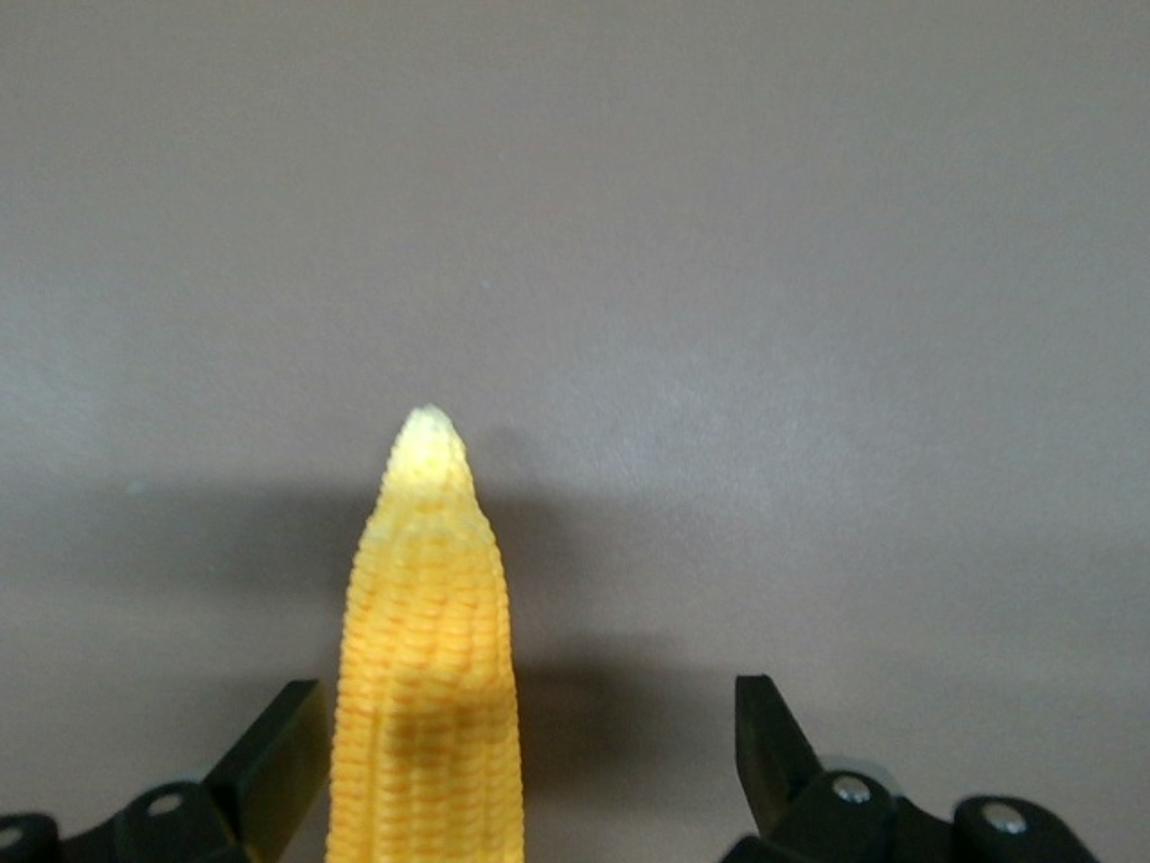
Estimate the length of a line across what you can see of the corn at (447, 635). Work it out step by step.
Actual size ~ 3.8 cm
Edges: (344, 635), (509, 635)
Size in the image = 509 - 344 = 165 px
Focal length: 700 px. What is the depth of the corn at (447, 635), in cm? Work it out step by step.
Depth = focal length * actual size / size in the image = 700 * 3.8 / 165 = 16.1 cm
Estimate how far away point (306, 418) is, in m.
0.204
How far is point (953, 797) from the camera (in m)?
0.201
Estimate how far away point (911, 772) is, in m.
0.201
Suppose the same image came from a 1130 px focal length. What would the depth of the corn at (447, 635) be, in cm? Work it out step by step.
Depth = focal length * actual size / size in the image = 1130 * 3.8 / 165 = 26.0 cm
